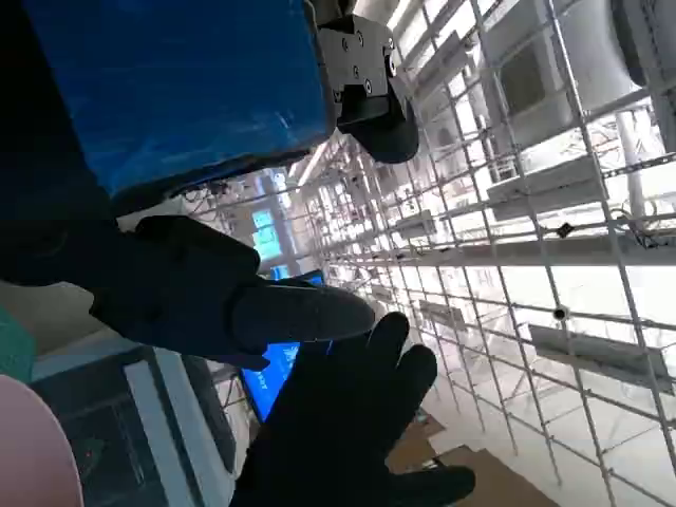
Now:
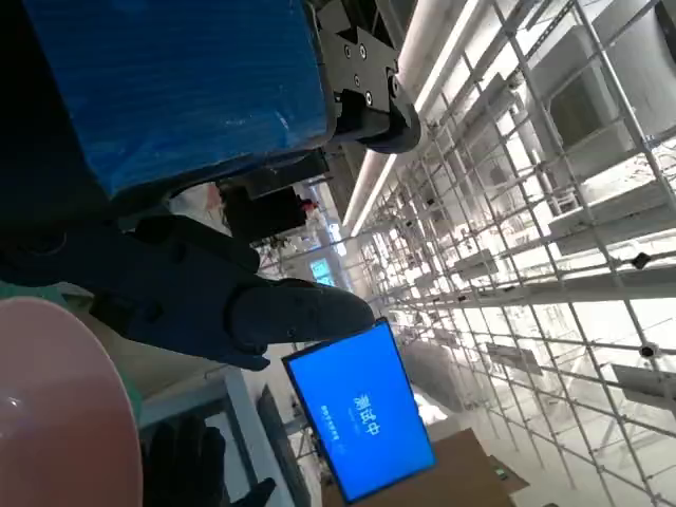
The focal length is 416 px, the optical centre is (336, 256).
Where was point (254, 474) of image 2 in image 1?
[175, 424]
